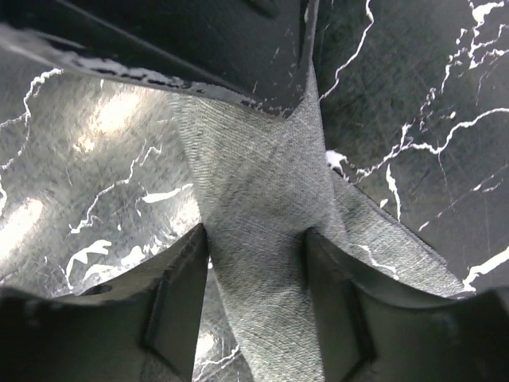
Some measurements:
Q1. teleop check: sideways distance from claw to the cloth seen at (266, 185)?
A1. Laterally, the cloth seen at (266, 185) lies away from the gripper tips by 0.5 cm to the right.

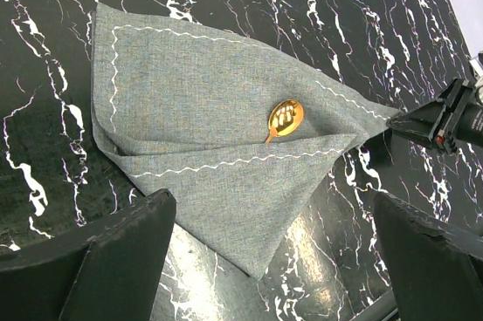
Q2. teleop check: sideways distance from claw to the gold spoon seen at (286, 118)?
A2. Laterally, the gold spoon seen at (286, 118) lies away from the gripper tips by 0.7 cm to the right.

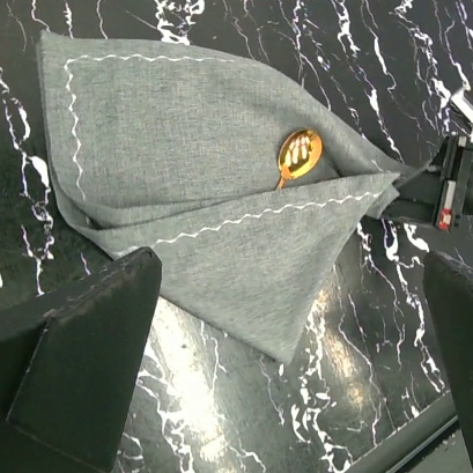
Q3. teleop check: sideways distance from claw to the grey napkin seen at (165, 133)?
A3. Laterally, the grey napkin seen at (165, 133) lies away from the gripper tips by 12.3 cm to the left.

